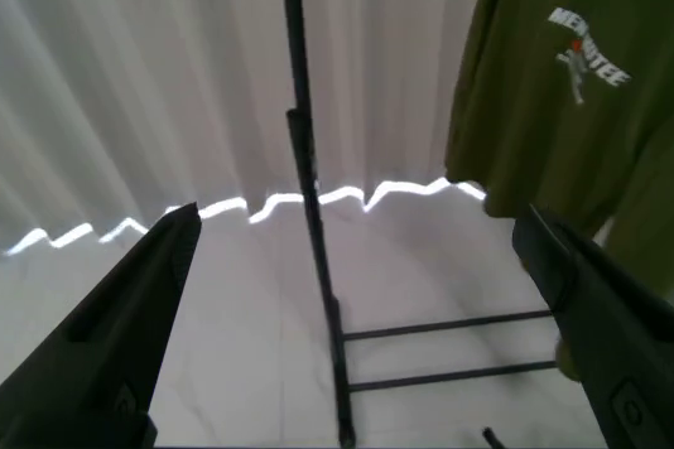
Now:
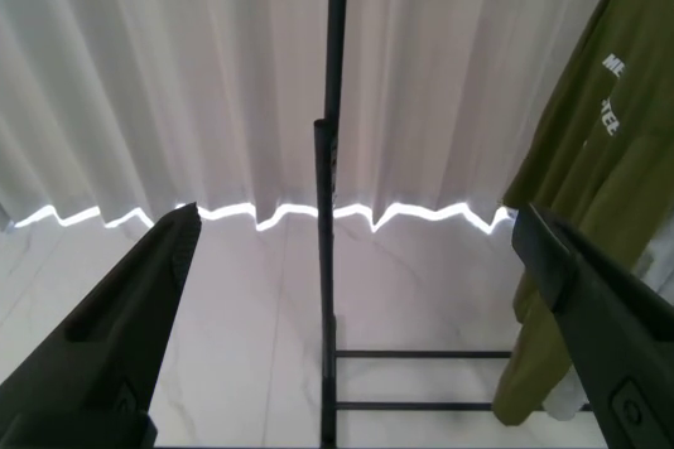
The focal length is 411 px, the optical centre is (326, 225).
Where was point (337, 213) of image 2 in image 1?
[327, 199]
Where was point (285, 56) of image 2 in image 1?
[254, 46]
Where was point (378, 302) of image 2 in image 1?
[379, 281]
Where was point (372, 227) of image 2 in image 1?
[365, 208]
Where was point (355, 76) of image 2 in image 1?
[327, 57]
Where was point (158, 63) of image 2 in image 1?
[126, 70]
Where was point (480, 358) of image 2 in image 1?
[486, 324]
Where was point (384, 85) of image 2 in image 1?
[358, 63]
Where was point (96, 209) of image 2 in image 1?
[87, 226]
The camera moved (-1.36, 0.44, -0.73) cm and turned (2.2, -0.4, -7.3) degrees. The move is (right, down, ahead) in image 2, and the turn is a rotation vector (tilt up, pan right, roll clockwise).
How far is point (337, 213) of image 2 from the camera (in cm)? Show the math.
Same point in image 1: (327, 199)
Lens distortion: small
Corrected for the turn = (327, 199) rotated by (-2.2, 0.4, 7.3) degrees = (332, 215)
Shift in x = 332 - 337 = -5 px, too small to triangulate
Estimated depth ≈ 152.0 cm
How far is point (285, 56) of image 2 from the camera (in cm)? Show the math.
Same point in image 1: (254, 46)
Lens distortion: small
Corrected for the turn = (254, 46) rotated by (-2.2, 0.4, 7.3) degrees = (280, 57)
Shift in x = 280 - 285 = -5 px, too small to triangulate
Estimated depth ≈ 114.3 cm
